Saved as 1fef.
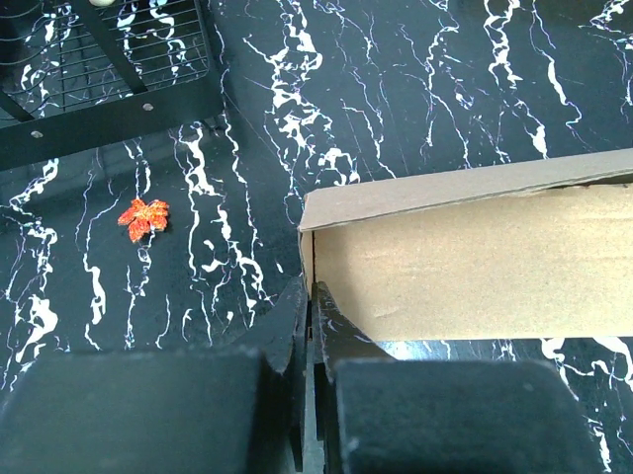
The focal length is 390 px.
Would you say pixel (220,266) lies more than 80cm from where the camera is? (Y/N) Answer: N
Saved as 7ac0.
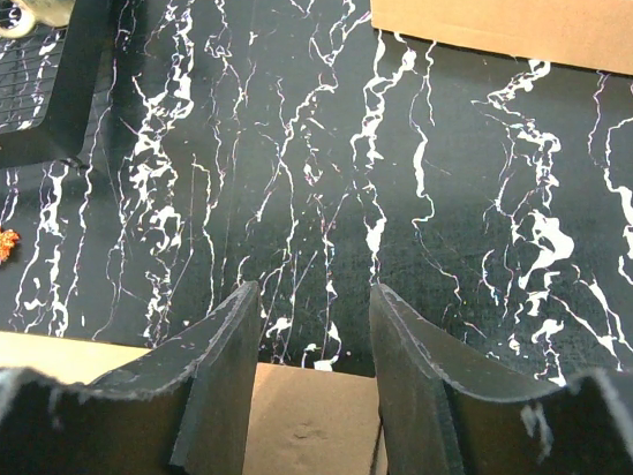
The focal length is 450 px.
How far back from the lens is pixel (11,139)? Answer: About 39.8cm from the camera.
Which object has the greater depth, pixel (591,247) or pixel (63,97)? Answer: Pixel (63,97), it's more distant.
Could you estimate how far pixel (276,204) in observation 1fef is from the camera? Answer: Looks like 35.6cm.
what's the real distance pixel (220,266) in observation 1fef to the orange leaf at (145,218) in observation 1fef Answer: 8.5cm
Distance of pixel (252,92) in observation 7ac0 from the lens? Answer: 42.4cm.
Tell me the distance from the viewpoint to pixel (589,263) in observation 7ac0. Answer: Pixel (589,263) in observation 7ac0 sits about 30.6cm away.
